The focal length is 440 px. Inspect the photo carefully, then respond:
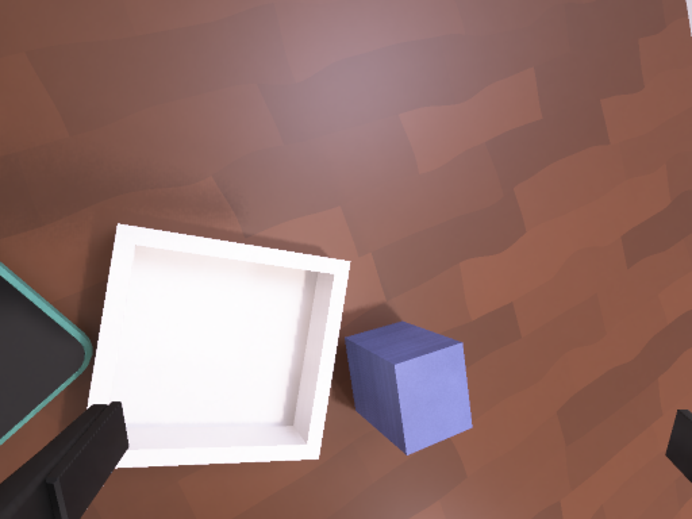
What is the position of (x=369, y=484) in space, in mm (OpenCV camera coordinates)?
(13, 124, 241)

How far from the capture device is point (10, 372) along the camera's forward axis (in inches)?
6.46

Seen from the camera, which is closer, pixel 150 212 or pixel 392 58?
pixel 150 212

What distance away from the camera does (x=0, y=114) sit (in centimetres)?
16.5

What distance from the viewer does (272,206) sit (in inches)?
8.24

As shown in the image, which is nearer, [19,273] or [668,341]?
[19,273]

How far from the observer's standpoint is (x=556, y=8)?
276mm

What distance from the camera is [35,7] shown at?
0.167 meters

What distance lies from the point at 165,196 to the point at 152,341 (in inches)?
2.47

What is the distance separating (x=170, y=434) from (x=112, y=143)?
124 mm

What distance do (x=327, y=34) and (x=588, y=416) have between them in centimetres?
30.3

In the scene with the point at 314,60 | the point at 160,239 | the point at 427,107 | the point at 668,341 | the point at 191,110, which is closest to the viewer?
the point at 160,239

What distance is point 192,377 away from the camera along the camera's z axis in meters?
0.196

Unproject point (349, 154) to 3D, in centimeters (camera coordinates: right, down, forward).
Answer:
(0.2, -5.4, 22.4)

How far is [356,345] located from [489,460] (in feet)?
0.439

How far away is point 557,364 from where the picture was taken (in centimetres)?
29.6

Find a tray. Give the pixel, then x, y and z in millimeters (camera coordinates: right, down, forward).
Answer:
[216,349], at (-59, 41, 200)

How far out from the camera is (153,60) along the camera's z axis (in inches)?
7.28

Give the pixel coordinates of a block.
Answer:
(410,384)
